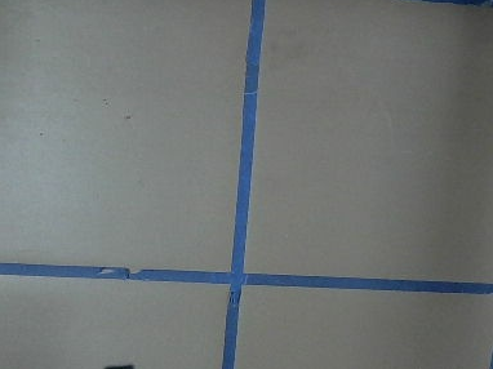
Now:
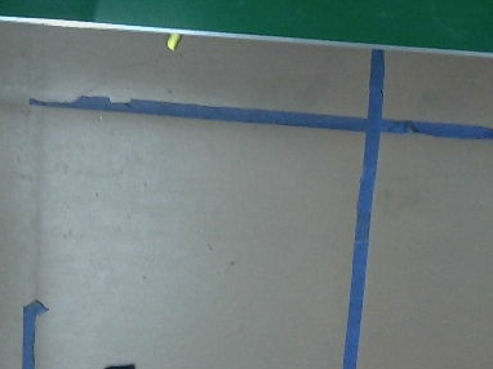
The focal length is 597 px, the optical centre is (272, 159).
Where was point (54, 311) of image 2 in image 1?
out of view
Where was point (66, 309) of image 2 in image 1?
out of view
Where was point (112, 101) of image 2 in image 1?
out of view
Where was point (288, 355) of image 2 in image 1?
[185, 204]
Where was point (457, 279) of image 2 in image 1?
[337, 126]
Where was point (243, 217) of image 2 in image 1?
[137, 72]
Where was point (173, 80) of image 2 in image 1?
out of view
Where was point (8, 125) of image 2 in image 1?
out of view
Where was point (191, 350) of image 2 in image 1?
[92, 203]
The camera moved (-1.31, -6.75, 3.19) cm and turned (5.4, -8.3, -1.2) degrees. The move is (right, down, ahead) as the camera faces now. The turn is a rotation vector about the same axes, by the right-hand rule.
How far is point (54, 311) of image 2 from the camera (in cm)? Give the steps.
In image 1: out of view, so can't triangulate
Depth ≈ 45.9 cm
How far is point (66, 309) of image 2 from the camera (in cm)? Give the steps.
In image 1: out of view, so can't triangulate
Depth ≈ 45.8 cm
